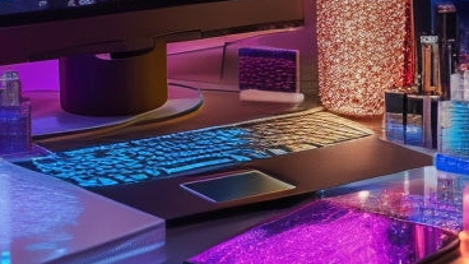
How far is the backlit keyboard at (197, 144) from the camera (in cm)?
153.8
